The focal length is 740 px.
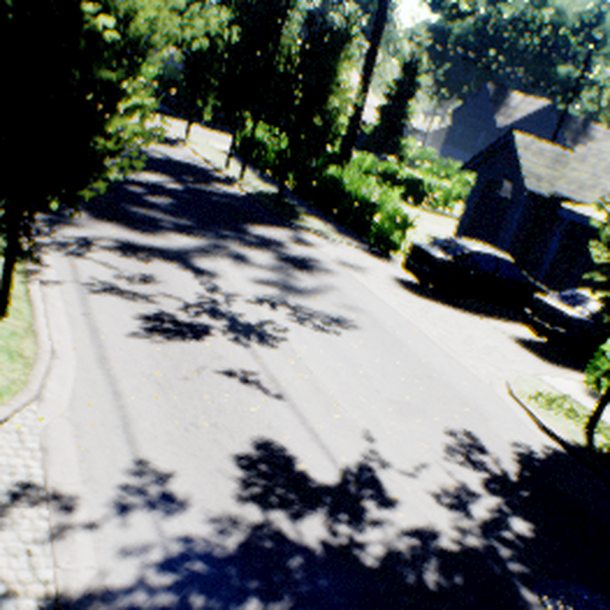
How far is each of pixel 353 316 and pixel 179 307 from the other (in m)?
4.73

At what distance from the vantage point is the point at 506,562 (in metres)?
8.40

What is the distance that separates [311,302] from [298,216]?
1133 centimetres

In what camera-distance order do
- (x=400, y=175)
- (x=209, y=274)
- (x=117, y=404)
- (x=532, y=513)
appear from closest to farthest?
(x=117, y=404)
(x=532, y=513)
(x=209, y=274)
(x=400, y=175)

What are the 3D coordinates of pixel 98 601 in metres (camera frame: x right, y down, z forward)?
(-1.66, 2.39, 5.60)

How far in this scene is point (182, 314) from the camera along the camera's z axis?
13.4 meters

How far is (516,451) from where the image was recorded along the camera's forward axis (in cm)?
1213

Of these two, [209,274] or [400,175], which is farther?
[400,175]

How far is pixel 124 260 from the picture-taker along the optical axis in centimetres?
1555

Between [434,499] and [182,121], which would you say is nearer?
[434,499]

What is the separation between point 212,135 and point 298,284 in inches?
1307

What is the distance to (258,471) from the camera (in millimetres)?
8600

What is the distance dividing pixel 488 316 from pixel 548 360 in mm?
3242

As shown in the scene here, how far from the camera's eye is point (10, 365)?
29.7 ft

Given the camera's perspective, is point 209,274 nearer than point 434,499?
No

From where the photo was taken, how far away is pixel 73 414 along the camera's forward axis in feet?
28.0

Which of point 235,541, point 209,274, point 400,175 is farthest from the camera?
point 400,175

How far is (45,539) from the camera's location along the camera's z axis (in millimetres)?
6136

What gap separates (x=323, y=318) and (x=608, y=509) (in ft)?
23.3

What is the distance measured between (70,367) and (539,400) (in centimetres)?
950

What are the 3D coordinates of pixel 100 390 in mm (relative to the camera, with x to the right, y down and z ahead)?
(-2616, 1132, 9345)

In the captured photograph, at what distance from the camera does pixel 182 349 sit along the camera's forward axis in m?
11.8

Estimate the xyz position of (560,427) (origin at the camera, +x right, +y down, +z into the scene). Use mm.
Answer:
(4695, 2336, 13703)
